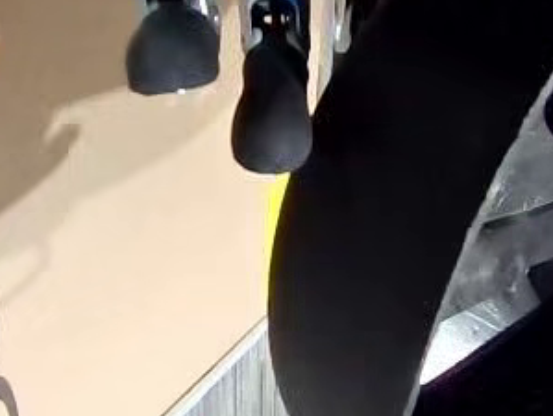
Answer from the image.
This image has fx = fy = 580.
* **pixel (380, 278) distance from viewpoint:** 10 cm
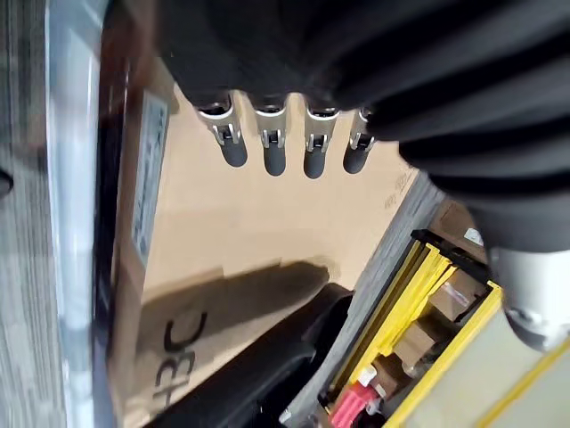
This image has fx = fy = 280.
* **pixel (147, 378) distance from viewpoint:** 26 cm
